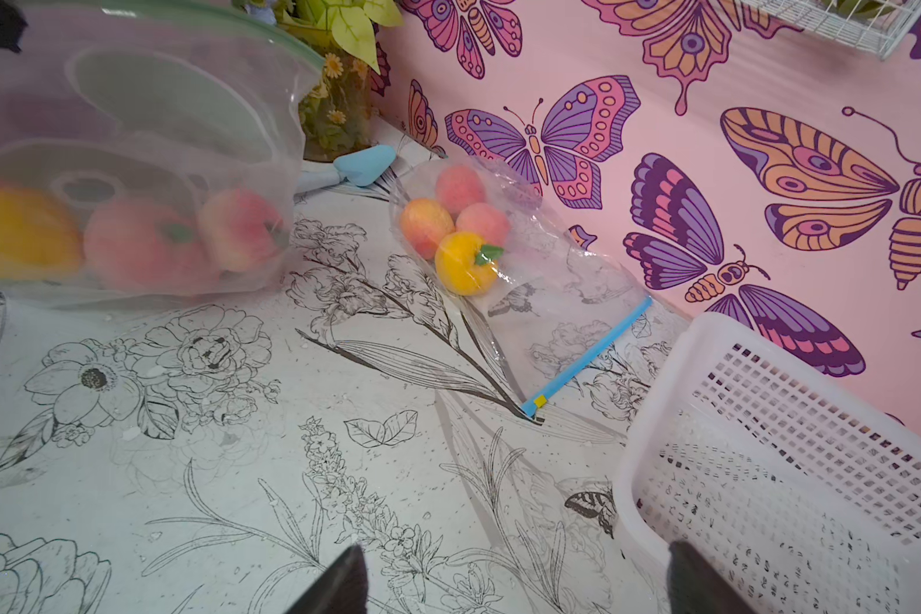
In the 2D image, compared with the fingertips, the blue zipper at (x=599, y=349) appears higher.
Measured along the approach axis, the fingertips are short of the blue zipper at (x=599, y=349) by 36.5 cm.
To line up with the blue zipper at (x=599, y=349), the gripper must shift right.
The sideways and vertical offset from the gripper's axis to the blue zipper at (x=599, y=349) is 9.6 cm to the right and 13.2 cm down.
